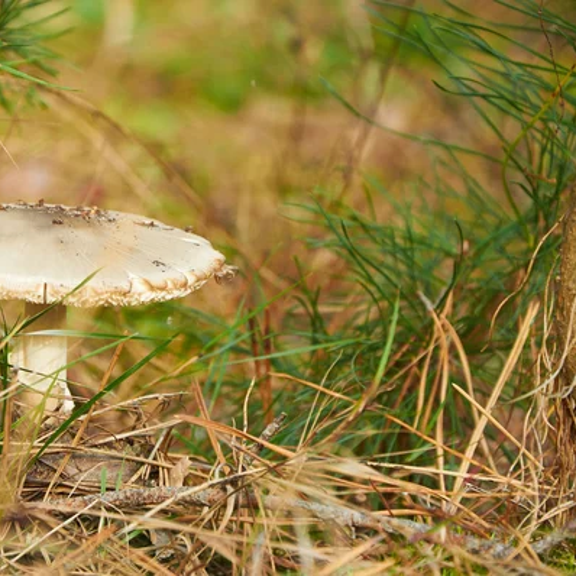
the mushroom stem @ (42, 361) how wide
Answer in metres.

Looks like 0.019 m.

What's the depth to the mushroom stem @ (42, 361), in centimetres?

Roughly 37.9 cm.

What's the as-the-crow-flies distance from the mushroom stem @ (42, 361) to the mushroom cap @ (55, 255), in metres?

0.055 m

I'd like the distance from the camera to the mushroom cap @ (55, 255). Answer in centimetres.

Looks like 33.5 cm.

